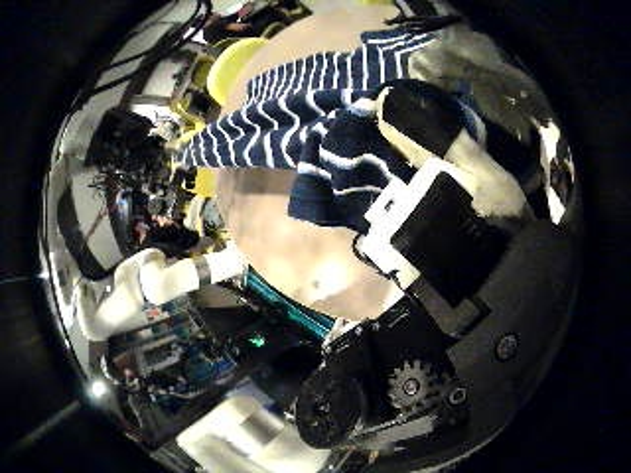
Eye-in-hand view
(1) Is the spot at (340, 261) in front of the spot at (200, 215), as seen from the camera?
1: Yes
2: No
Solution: 1: Yes
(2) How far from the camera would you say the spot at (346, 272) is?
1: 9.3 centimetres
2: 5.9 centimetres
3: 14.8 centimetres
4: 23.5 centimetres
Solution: 4: 23.5 centimetres
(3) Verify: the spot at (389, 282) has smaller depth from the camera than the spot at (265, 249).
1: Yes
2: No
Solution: 1: Yes
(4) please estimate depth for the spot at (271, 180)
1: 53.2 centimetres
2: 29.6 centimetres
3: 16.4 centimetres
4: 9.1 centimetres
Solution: 2: 29.6 centimetres
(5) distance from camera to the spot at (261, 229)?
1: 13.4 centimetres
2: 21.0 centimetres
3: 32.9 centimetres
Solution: 3: 32.9 centimetres
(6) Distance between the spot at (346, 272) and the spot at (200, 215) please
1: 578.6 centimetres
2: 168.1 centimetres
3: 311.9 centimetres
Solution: 2: 168.1 centimetres
